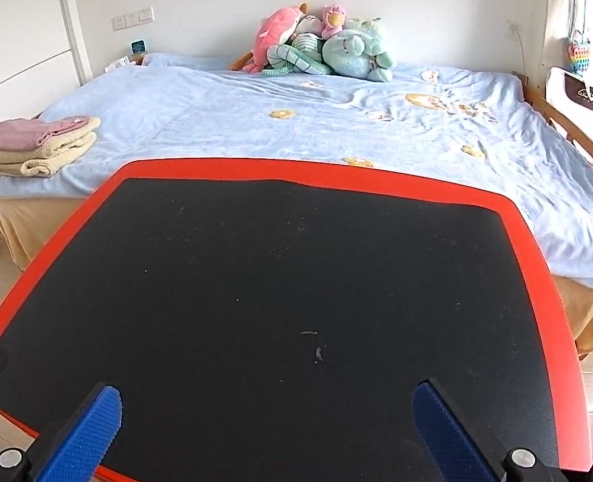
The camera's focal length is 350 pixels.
- Could you tell me how far apart pixel [38, 268] and pixel [172, 267] really are? Report lengths in millimeters.
- Around 223 mm.
- Could you tell me how far apart pixel [214, 61] and pixel [363, 117] really are? Report lengths in millimeters.
- Around 952 mm.
- Could you tell me how far apart pixel [302, 473] and pixel [93, 220] really are? Report lengths in millimeters.
- Around 470 mm.
